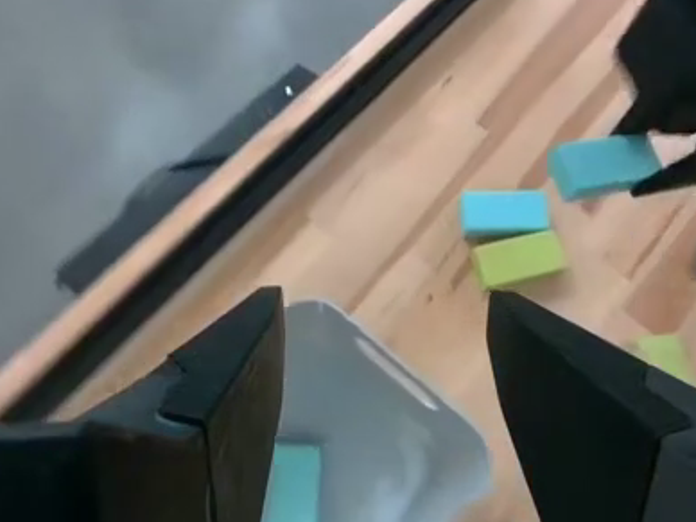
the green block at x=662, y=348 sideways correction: 199 mm right
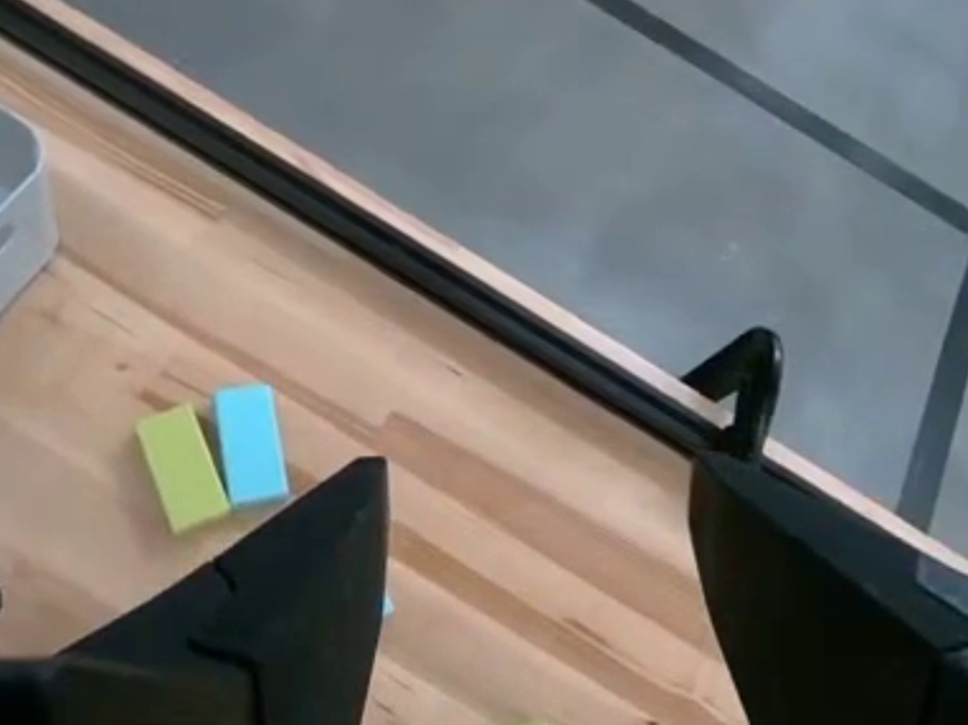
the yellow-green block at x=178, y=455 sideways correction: 160 mm left
